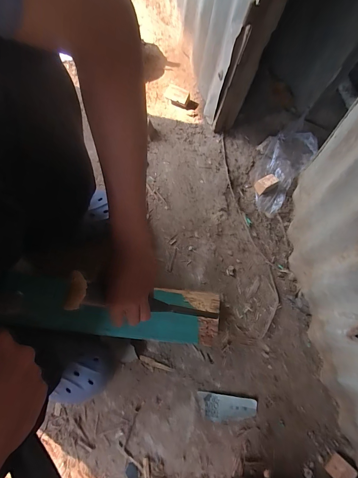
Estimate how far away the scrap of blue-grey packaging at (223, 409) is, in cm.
51.7
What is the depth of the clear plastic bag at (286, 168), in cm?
65.8
